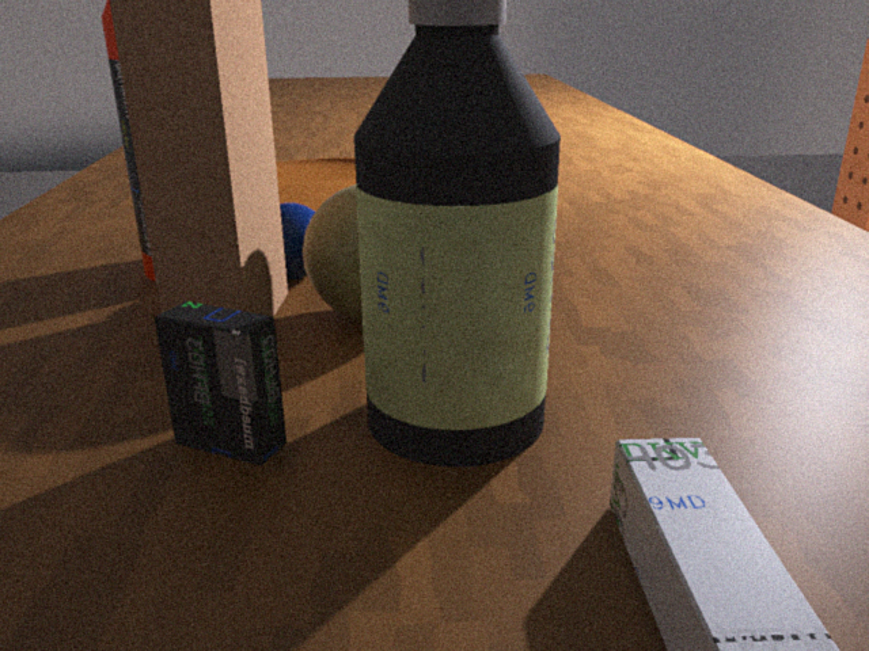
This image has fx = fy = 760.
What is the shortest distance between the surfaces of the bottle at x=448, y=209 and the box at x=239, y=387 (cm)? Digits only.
3.1

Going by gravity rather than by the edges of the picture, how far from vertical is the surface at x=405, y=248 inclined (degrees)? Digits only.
0

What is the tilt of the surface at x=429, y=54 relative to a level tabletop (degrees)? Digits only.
56

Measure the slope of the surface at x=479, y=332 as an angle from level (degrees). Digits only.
90

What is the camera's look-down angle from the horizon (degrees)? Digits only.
24

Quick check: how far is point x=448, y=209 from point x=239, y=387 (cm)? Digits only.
9.2

